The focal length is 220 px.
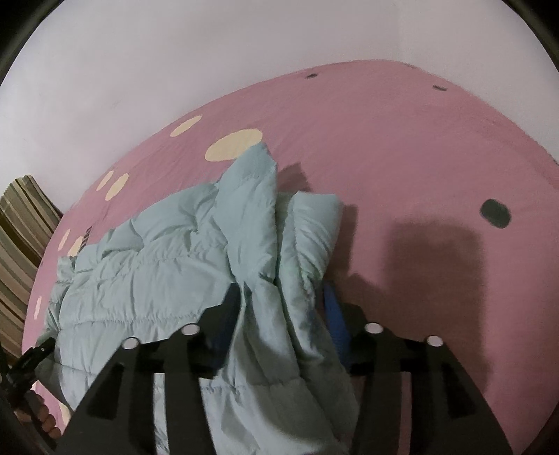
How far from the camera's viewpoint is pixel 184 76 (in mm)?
426

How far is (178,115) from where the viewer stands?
0.511m

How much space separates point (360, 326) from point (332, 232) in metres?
0.074

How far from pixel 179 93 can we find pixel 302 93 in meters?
0.345

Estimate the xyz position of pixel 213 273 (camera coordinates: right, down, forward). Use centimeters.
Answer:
(-5.5, 3.2, 16.7)

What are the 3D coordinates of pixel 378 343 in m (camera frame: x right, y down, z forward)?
(0.034, 0.039, 0.063)

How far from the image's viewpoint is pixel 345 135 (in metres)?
0.276

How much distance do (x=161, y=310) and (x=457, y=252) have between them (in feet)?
0.880

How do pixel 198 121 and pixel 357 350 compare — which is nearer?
pixel 357 350

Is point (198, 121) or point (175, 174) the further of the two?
point (198, 121)

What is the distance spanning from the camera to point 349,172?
23.1cm

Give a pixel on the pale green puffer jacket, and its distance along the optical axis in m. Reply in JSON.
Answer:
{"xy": [182, 259], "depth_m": 0.185}

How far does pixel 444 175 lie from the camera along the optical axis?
19.0 cm

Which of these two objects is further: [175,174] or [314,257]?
[175,174]

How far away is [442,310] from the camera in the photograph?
0.400 ft

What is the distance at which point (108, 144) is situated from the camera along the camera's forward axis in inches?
20.57

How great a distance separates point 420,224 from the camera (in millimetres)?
167

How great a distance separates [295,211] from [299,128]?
9.33 inches
